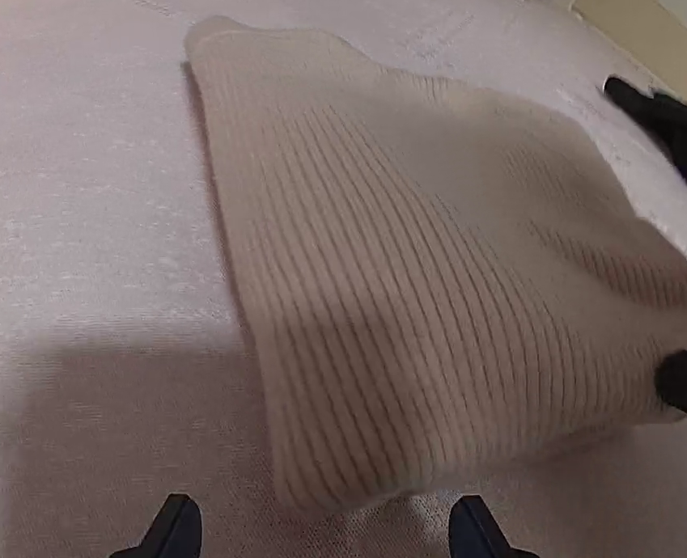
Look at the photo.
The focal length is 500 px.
Relative to the camera, point column 285, row 404 sits at a depth of 140 mm.
Point column 515, row 514 sits 164 mm from the camera.
In camera coordinates, point column 328, row 541 has a depth of 141 mm.
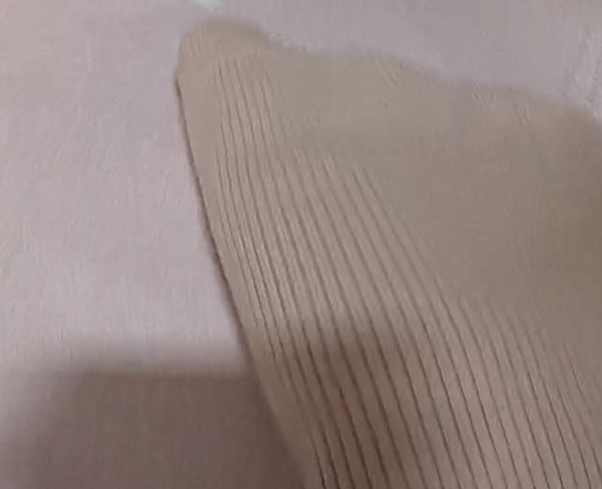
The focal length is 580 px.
Relative to the camera, the beige ribbed knit sweater near column 464, row 293 sits at a depth of 189 mm.
Point column 74, row 38 sits 373 mm from the camera.
In camera coordinates, point column 160, row 321 has a depth of 214 mm.
